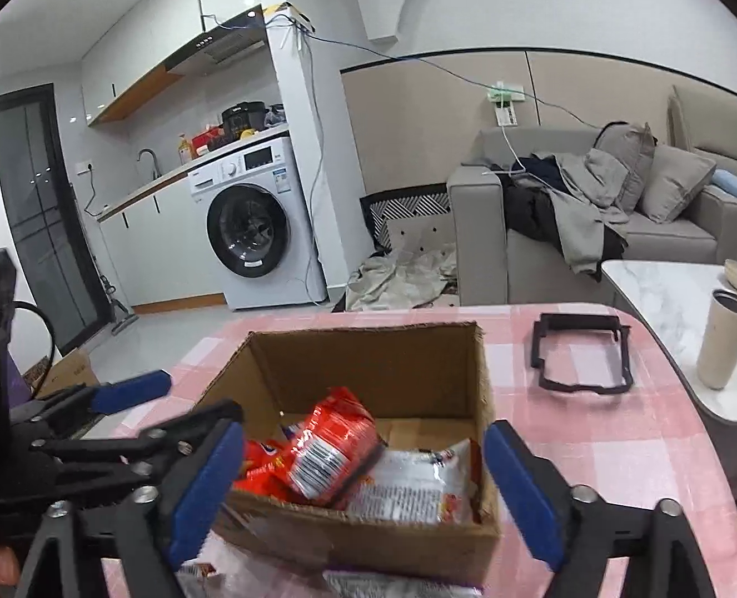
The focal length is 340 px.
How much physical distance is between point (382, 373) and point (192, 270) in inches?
86.52

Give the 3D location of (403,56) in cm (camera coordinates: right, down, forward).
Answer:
(21.6, -152.5, 172.3)

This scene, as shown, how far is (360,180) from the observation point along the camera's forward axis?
82.22 inches

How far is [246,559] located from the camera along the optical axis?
0.665 ft

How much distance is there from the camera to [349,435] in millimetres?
201

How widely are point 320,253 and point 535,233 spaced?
1.079 m

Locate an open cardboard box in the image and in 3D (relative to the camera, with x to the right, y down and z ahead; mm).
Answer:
(365, 334), at (-2, 30, 283)

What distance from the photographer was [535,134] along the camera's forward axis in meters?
1.541

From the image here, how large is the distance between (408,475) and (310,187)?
5.399ft

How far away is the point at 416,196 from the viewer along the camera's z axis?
1.936m

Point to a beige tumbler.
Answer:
(726, 340)

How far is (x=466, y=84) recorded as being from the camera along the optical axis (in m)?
1.685

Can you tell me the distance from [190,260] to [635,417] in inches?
93.34

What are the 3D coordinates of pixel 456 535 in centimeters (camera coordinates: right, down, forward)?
(3.9, 10.1, 11.7)

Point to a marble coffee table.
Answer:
(671, 295)

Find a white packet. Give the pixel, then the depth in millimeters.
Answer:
[415,484], 184 millimeters

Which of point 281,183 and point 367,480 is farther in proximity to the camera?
point 281,183

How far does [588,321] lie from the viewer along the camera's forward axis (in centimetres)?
39.3

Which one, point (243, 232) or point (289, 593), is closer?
point (289, 593)

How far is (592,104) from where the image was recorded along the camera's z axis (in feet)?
4.830

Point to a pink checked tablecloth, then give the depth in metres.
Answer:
(626, 451), 0.223 metres

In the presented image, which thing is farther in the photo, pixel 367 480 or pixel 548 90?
pixel 548 90
